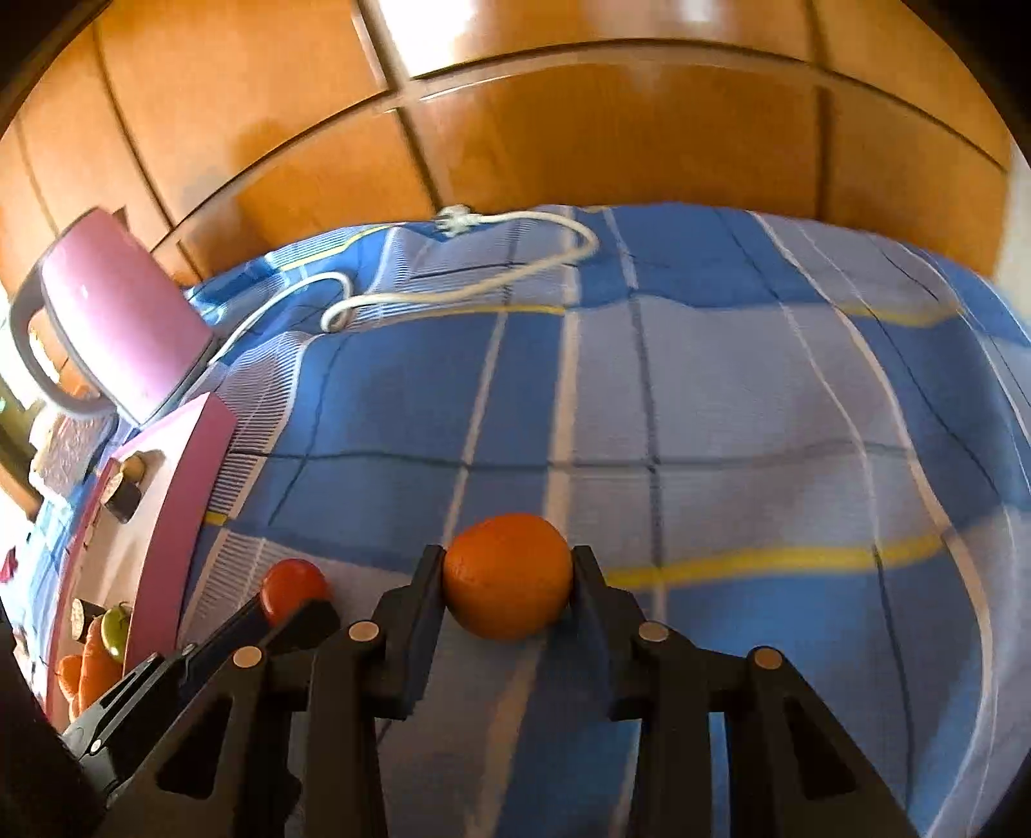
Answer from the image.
**Question:** I'm wondering whether the orange at x=510, y=565 is less wide than 1.8 cm.
**Answer:** no

**Question:** Determine the distance from the orange at x=510, y=565 to the blue checked cloth at x=778, y=420.
**Answer:** 13 cm

